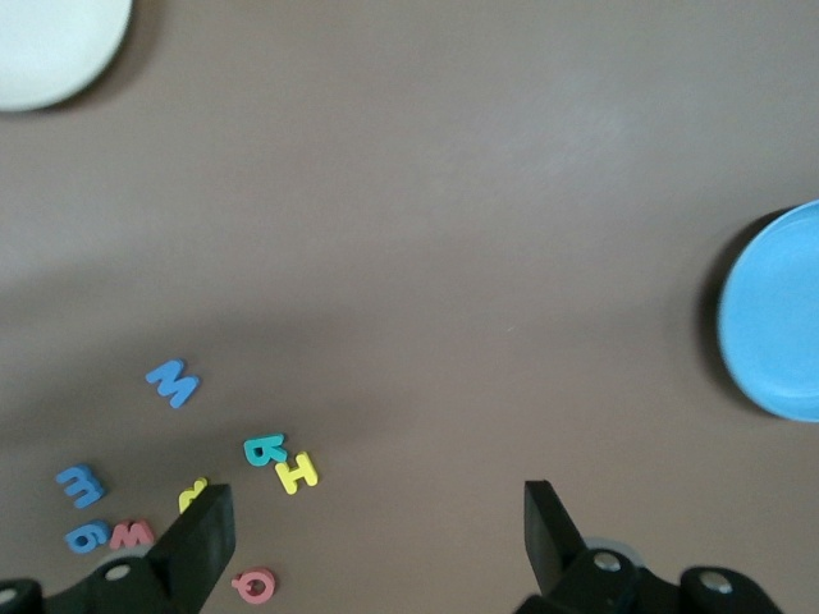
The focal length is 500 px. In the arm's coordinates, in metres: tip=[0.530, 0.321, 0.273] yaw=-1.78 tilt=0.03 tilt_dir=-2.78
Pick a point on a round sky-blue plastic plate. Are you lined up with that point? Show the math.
Round sky-blue plastic plate: pixel (769, 306)
Going straight down, the gripper lands at: (392, 334)
Error right in the image ≈ 0.339 m
Error up in the image ≈ 0.019 m
Image right, in the arm's axes = (cos(yaw), sin(yaw)) = (cos(-1.78), sin(-1.78)) = (-0.208, -0.978)
Image up, in the arm's axes = (-sin(yaw), cos(yaw)) = (0.978, -0.208)
Move = error right · image right + error up · image up = 0.339 · (-0.208, -0.978) + 0.019 · (0.978, -0.208) = (-0.052, -0.335) m
Target = tip + move = (0.530, 0.321) + (-0.052, -0.335) = (0.478, -0.014) m
Length of the move = √((-0.052)² + (-0.335)²) = 0.339 m
Lined up (within 0.02 m)? 0.339 ≥ 0.02, so no
